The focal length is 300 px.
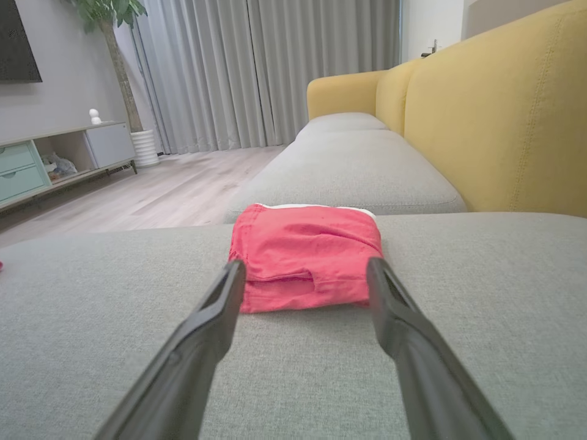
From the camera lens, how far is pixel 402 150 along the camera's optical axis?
1.027 meters

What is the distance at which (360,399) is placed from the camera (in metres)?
0.186

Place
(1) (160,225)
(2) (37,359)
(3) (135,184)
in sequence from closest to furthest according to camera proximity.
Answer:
(2) (37,359)
(1) (160,225)
(3) (135,184)

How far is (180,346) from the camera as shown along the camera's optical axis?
70 millimetres

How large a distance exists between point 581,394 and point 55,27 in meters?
3.732

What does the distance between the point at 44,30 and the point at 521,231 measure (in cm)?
353.9

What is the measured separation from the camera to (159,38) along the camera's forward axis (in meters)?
3.571

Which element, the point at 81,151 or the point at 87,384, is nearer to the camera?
the point at 87,384

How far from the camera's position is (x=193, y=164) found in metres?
3.171

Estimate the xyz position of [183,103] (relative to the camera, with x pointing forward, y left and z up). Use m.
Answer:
(3.792, 1.327, 1.404)

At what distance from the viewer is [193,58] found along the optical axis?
3600mm

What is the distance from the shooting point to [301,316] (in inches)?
10.17

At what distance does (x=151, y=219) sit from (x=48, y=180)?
1006 mm

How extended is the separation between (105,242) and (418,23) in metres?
2.820

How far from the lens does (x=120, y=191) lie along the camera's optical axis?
2446mm

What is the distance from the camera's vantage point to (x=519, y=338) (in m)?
0.213

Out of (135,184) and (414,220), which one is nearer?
(414,220)

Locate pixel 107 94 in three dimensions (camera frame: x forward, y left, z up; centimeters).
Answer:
(317.9, 189.3, 127.5)

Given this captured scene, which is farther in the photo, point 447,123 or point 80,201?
point 80,201

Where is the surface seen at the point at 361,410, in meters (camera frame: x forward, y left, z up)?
(0.180, -0.043, -0.121)

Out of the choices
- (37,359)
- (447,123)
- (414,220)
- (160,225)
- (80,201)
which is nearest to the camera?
(37,359)

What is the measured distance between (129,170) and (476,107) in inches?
129.27

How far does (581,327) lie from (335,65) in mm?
3668
